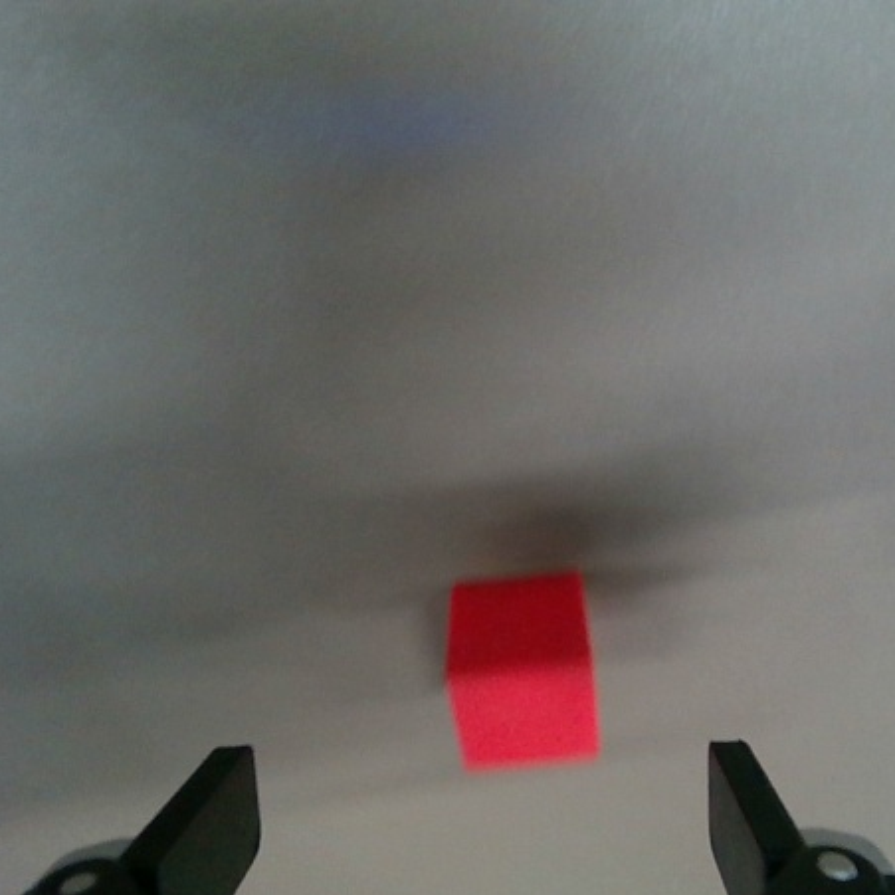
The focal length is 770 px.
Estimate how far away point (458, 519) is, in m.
0.19
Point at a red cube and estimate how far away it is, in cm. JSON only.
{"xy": [521, 672], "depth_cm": 17.0}
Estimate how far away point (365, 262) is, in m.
0.15
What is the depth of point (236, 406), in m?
0.17
